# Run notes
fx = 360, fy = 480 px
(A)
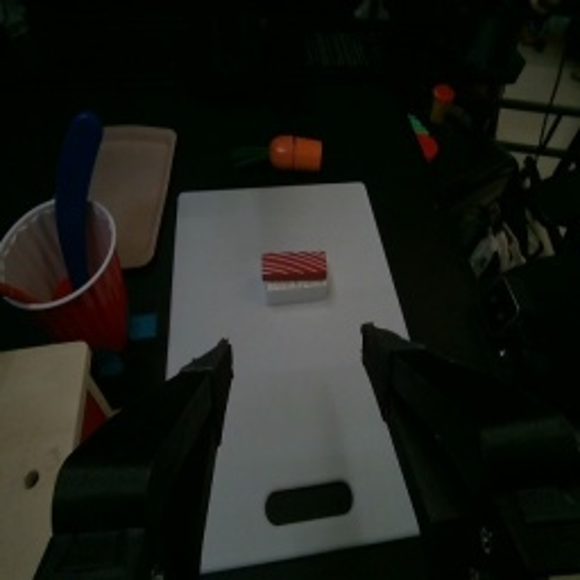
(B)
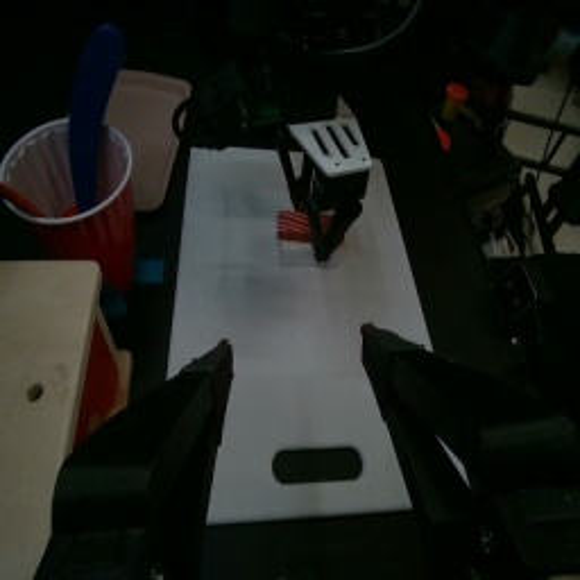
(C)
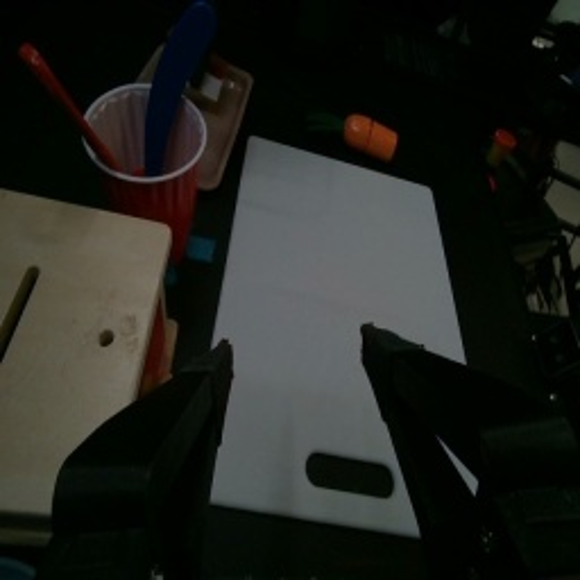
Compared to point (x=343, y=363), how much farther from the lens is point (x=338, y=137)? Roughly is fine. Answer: 17 centimetres behind.
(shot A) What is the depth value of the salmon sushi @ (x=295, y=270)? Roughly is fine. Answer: That's 40 centimetres.
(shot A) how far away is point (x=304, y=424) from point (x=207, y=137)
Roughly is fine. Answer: Best guess: 38 centimetres.
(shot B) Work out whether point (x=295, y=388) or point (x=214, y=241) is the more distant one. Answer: My answer is point (x=214, y=241).
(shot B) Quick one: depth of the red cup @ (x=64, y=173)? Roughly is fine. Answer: Around 33 centimetres.
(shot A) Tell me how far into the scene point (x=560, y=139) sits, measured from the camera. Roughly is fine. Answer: Depth: 167 centimetres.
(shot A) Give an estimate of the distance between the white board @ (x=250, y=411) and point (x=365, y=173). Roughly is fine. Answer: Best guess: 33 centimetres.
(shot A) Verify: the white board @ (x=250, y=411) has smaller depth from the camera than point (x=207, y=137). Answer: yes
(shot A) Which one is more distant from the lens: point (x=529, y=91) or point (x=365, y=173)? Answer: Point (x=529, y=91) sits farther back.
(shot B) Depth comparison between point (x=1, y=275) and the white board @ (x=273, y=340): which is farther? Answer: The white board @ (x=273, y=340) is the farther one.
